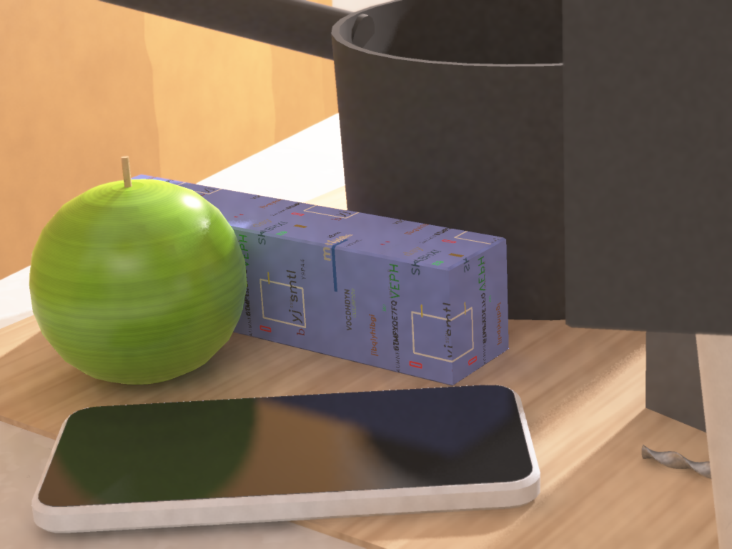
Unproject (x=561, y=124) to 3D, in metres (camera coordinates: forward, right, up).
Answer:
(0.528, 0.068, 0.052)

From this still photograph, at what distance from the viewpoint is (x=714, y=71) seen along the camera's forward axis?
26.4 cm

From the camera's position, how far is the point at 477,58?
0.68m

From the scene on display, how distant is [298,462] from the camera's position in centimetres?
44.2

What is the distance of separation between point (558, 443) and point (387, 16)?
25.5 centimetres

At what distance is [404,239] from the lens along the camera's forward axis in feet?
1.71

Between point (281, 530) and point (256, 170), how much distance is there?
0.37 meters

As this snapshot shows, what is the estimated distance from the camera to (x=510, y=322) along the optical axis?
0.56m

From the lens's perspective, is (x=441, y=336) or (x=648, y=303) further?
(x=441, y=336)

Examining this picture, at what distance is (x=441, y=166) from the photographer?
54.8 cm

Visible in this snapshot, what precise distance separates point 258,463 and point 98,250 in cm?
9.3

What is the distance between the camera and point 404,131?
1.816ft

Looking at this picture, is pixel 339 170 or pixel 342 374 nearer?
pixel 342 374

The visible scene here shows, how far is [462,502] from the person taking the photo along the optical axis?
0.42 meters

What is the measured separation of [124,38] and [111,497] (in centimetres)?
62.4

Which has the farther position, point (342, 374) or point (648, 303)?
point (342, 374)

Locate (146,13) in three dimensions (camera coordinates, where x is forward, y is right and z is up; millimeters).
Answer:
(1024, -148, 175)
